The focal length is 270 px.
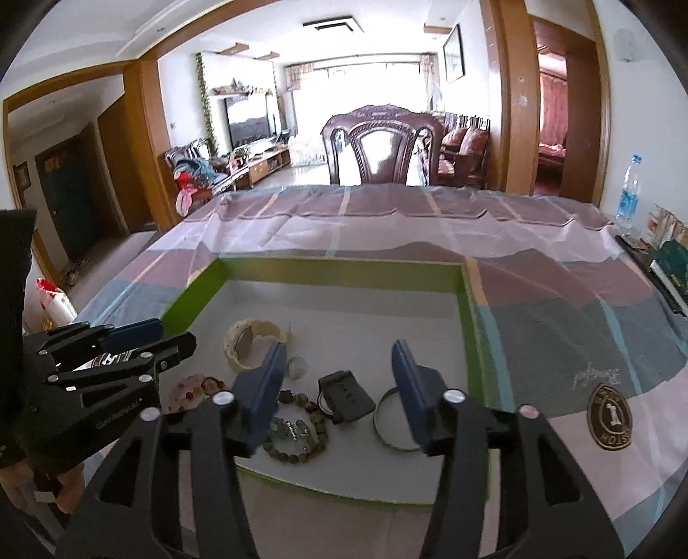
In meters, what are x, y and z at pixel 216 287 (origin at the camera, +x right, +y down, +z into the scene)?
(-0.151, 0.010, 0.298)

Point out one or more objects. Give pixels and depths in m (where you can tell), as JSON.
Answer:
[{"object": "cream bracelet", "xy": [249, 336]}, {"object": "green box", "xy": [470, 308], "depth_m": 0.189}, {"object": "metal bangle", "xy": [394, 425]}, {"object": "small pale beaded ring", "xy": [297, 367]}, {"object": "black watch", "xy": [344, 395], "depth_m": 0.140}, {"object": "brown bead bracelet", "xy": [320, 429]}]

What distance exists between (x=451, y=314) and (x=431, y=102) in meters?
5.770

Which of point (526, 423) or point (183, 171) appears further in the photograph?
point (183, 171)

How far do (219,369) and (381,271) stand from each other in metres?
0.196

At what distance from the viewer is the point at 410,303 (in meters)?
0.271

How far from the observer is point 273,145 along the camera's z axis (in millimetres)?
4553

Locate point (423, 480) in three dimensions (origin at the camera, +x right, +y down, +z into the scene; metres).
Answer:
(0.060, 0.146, 0.146)

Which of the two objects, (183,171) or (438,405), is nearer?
(438,405)

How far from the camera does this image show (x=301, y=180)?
3.700m

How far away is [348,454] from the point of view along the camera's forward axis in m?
0.172

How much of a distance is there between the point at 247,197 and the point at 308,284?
0.568 m

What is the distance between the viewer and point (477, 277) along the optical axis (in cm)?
31.9

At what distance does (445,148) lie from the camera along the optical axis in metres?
2.542

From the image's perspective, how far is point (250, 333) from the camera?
0.258 m

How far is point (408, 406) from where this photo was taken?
0.273ft

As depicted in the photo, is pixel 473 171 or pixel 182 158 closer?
pixel 473 171

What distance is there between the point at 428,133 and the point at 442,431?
3.243 feet
